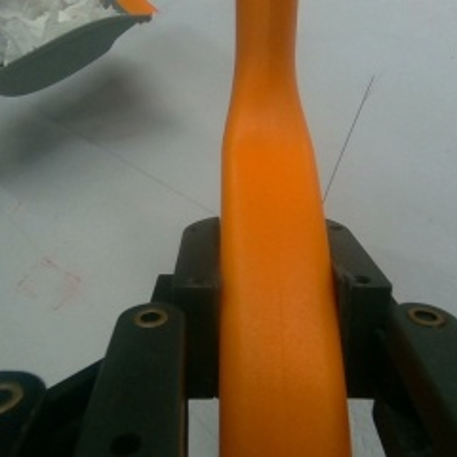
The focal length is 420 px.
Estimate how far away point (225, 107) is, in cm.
33.5
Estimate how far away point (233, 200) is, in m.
0.09
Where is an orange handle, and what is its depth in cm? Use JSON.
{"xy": [280, 389], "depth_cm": 7.1}
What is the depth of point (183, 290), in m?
0.08
